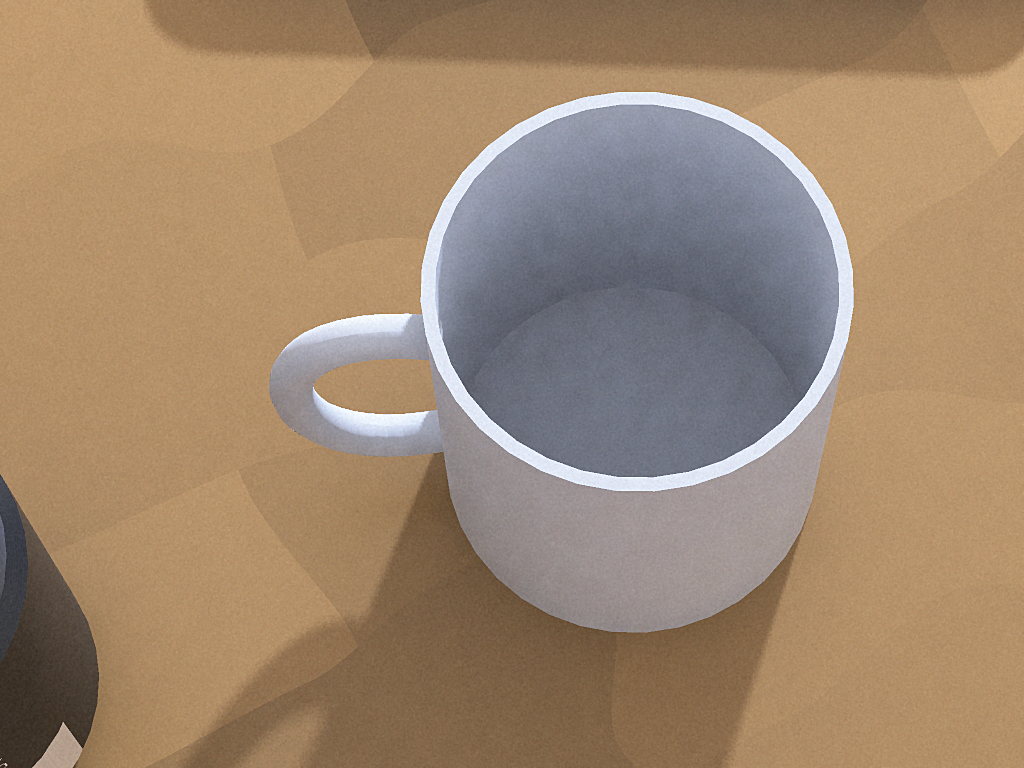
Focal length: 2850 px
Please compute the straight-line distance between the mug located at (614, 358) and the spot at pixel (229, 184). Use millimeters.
109
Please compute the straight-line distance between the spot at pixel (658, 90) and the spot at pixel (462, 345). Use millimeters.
103
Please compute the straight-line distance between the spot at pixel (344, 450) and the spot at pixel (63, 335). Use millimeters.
90
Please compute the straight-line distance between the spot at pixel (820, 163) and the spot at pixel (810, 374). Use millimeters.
78
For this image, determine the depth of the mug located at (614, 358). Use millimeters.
699
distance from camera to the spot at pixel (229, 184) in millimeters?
723
